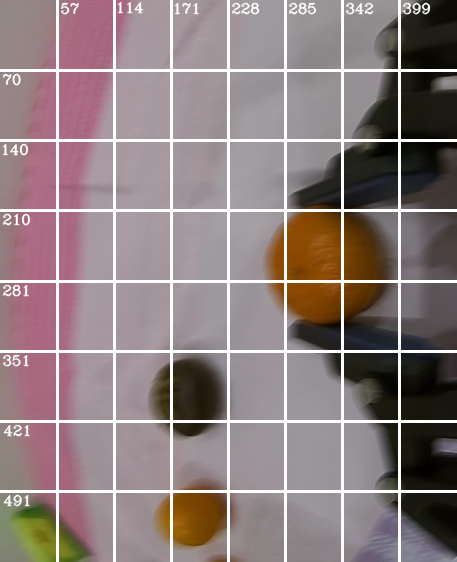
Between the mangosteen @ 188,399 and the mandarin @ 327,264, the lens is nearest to the mandarin.
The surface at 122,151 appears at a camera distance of 19.9 centimetres.
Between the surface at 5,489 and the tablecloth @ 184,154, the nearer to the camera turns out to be the tablecloth @ 184,154.
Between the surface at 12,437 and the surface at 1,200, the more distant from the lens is the surface at 12,437.
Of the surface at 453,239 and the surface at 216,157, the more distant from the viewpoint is the surface at 216,157.
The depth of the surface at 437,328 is 10.0 centimetres.
